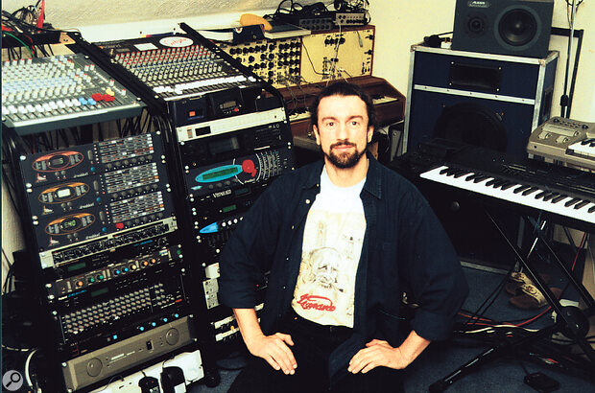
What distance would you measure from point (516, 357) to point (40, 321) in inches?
77.3

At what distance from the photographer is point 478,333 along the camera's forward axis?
9.26 feet

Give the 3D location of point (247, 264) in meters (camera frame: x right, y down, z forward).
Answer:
(-0.16, 0.22, 2.04)

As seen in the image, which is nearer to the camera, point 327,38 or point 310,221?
point 310,221

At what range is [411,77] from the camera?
141 inches

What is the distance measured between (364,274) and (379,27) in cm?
274

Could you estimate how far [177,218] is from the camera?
246 cm

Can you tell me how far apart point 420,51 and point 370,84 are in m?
0.69

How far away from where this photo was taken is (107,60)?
258cm

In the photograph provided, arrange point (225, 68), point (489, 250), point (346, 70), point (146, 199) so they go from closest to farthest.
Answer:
point (146, 199), point (225, 68), point (489, 250), point (346, 70)

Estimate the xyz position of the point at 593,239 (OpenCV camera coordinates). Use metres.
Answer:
(1.32, 0.19, 2.79)

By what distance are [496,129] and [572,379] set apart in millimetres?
1344

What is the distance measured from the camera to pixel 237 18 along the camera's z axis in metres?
3.67

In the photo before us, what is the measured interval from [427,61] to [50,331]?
2.42 m

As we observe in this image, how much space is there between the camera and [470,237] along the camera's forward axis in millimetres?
3541

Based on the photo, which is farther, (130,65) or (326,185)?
(130,65)

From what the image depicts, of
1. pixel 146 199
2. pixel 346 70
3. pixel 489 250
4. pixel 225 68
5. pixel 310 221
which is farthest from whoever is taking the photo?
pixel 346 70

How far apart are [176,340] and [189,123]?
0.87 metres

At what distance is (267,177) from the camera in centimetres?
271

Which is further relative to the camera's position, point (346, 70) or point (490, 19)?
point (346, 70)

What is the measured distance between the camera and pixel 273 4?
3.95 meters

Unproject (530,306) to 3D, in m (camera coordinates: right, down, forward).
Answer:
(1.17, 0.55, 3.13)

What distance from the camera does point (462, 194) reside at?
2473 millimetres
